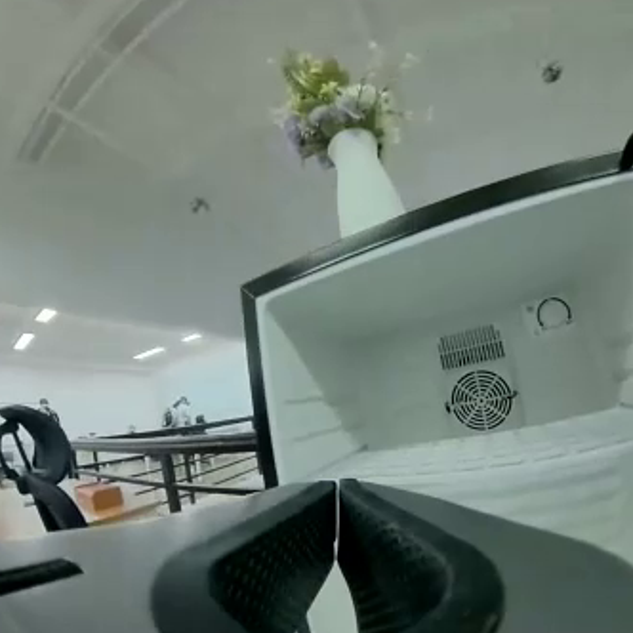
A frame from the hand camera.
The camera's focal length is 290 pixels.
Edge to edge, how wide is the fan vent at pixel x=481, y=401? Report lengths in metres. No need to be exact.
about 0.08m
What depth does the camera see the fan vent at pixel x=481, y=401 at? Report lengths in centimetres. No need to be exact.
about 36cm
